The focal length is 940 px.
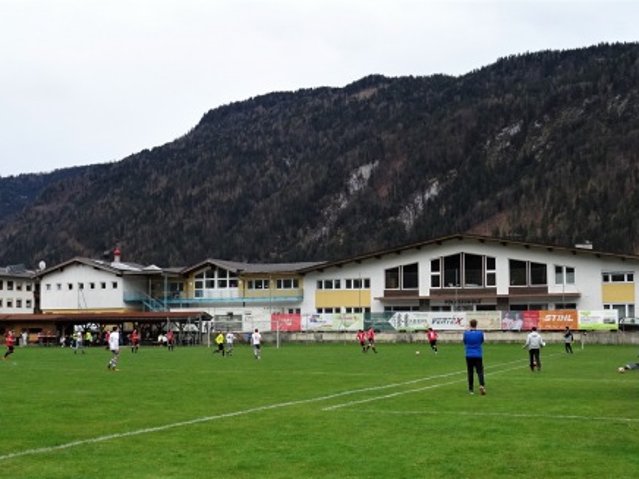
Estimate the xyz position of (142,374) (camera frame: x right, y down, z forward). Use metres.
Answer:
(-7.00, 5.34, 36.93)

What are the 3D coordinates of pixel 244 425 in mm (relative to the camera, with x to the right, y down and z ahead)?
(-1492, 3678, 18479)

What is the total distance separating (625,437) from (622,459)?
98.4 inches

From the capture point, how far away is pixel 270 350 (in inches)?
2576

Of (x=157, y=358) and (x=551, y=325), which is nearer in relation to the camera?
(x=157, y=358)

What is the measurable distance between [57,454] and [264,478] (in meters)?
3.97

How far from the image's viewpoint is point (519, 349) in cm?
6119

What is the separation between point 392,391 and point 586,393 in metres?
5.31

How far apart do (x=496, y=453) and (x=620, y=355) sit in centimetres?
3975

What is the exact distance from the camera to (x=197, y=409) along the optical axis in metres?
21.8

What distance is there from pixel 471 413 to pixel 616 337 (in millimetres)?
52581

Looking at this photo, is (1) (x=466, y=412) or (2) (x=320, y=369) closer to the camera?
(1) (x=466, y=412)

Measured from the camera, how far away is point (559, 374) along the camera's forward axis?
34.8m

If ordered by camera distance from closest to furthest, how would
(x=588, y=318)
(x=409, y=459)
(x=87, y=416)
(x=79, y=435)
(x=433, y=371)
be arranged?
(x=409, y=459)
(x=79, y=435)
(x=87, y=416)
(x=433, y=371)
(x=588, y=318)

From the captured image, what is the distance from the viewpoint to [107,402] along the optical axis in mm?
23818

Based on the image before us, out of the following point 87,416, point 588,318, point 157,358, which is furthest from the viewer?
point 588,318

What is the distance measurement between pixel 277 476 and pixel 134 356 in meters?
46.0

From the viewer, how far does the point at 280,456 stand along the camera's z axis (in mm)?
14426

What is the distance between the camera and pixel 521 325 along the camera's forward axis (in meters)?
76.0

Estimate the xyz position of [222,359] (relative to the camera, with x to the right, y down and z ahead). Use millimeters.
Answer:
(-5383, 6639, 51612)

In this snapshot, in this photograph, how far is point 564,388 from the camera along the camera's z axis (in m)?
27.4

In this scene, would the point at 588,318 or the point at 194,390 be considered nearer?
the point at 194,390

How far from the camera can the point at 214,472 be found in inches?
514
